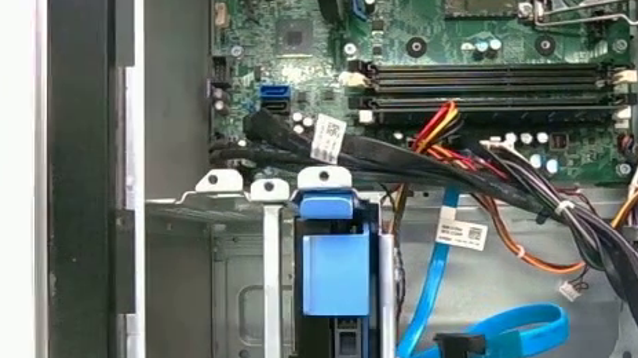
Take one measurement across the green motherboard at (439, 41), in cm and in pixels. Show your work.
Real size ≈ 24.3 cm
Endpoints: (212, 41), (630, 41)
Apparent size = 630 - 212 = 418 px
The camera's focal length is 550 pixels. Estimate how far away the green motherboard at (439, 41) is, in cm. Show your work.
Depth = focal length · real size / apparent size = 550 · 24.3 / 418 = 32.0 cm
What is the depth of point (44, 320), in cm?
16.1
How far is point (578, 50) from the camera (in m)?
0.317
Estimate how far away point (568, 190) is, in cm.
32.1
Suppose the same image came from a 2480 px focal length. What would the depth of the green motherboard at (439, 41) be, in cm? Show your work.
Depth = focal length · real size / apparent size = 2480 · 24.3 / 418 = 144.2 cm
